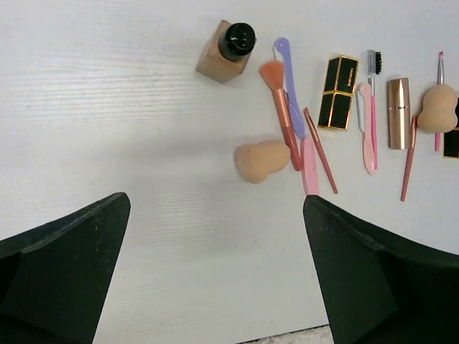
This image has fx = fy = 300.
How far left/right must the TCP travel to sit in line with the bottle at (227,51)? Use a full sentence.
Taken left-right from the claw, the bottle at (227,51) is located 0.5 cm to the right.
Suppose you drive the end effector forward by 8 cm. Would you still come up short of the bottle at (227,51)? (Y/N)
Y
